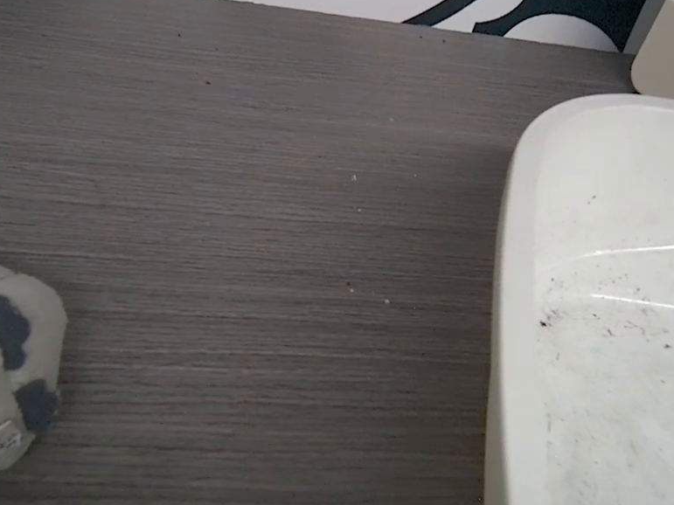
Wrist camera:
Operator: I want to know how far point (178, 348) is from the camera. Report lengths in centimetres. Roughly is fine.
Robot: 21 cm.
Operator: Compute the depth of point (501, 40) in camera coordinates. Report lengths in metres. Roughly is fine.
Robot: It's roughly 0.44 m from the lens.
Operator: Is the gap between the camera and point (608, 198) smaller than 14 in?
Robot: Yes.
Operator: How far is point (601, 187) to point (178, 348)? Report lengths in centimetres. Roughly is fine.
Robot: Just about 17 cm.
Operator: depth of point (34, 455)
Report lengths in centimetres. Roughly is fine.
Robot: About 18 cm from the camera.
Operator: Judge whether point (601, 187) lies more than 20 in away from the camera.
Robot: No.
